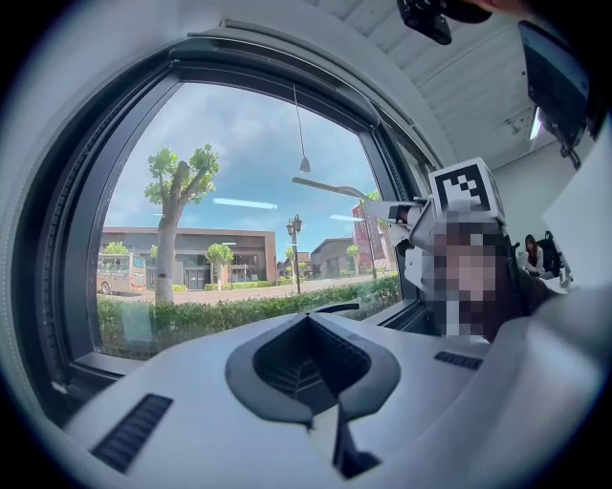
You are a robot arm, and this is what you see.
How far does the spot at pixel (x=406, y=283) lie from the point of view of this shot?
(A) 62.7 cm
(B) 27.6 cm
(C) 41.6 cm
C
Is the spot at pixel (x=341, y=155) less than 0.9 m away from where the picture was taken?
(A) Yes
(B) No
A
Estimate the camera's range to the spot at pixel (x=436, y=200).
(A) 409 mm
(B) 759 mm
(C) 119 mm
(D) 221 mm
C
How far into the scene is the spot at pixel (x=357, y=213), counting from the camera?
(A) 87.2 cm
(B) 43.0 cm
B
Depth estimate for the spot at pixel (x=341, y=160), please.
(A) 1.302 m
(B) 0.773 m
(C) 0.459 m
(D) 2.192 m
C
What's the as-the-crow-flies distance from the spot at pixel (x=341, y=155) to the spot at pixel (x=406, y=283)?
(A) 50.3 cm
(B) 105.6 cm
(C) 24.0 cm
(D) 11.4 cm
A
